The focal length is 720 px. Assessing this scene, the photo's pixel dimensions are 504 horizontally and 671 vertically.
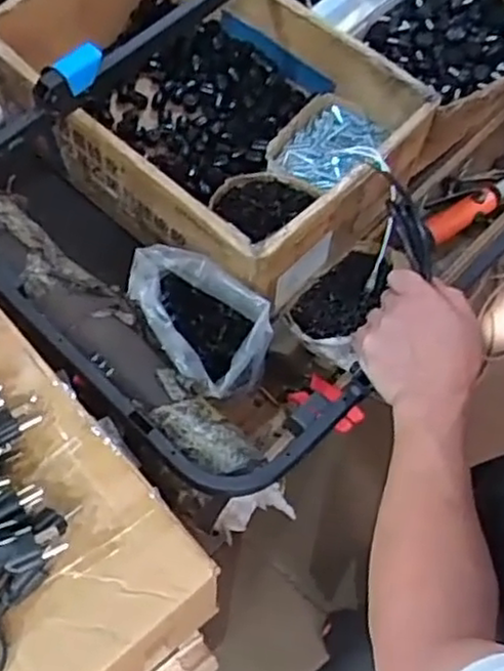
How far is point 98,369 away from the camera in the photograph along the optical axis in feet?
2.268

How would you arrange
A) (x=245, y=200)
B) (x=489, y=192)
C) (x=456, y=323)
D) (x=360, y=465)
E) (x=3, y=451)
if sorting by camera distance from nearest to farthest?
(x=3, y=451), (x=456, y=323), (x=245, y=200), (x=489, y=192), (x=360, y=465)

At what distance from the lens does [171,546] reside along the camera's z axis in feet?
1.885

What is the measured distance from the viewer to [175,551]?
0.572m

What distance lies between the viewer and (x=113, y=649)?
535 millimetres

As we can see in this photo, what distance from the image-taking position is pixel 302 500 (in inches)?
58.55

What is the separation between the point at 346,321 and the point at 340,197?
16.3 centimetres

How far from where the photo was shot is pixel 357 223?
97.6cm

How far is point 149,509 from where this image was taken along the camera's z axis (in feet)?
1.929

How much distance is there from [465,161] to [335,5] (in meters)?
0.305

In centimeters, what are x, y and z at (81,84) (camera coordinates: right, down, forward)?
(-19.3, -28.3, 82.2)

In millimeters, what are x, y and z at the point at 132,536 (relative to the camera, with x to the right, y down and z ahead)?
(-98, 165, 579)

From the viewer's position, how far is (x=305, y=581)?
144.8 cm

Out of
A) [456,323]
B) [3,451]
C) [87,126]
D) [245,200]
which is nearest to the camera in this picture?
[3,451]

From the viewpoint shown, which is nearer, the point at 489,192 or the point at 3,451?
the point at 3,451

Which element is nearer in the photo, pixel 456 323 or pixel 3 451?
pixel 3 451

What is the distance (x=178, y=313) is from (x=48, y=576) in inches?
15.07

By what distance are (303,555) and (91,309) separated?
90.4 cm

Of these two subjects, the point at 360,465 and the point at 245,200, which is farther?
the point at 360,465

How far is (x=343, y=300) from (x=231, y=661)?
81.6 centimetres

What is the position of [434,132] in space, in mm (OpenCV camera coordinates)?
(246, -272, 1006)

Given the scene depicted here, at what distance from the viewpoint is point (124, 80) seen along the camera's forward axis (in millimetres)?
1094

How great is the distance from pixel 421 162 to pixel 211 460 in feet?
1.930
